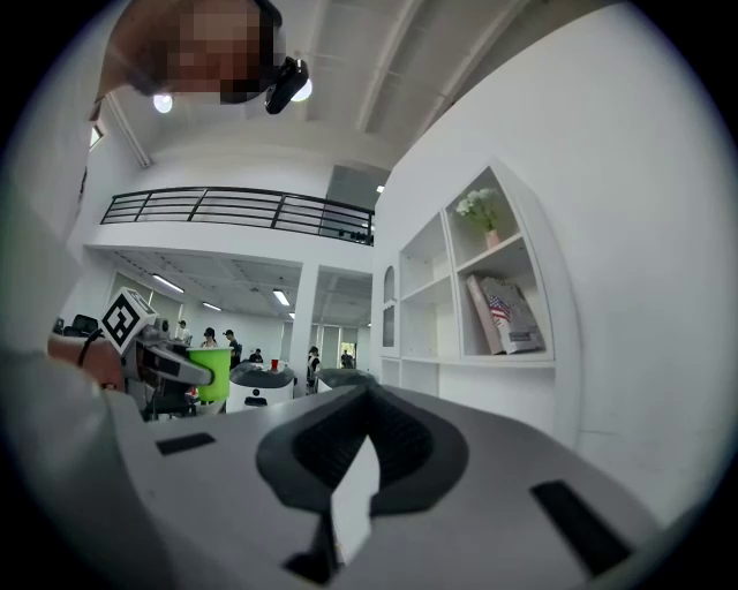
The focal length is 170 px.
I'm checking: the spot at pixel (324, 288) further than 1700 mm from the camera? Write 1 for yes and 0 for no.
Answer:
1
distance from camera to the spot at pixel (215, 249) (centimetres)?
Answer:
About 188.7 cm from the camera.
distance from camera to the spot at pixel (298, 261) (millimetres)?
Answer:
That's 2184 mm.
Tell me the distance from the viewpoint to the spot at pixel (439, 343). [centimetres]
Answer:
About 94.2 cm.
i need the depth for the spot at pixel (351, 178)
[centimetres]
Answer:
340.4 cm, roughly.
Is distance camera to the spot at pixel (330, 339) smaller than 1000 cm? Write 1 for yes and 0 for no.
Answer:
1
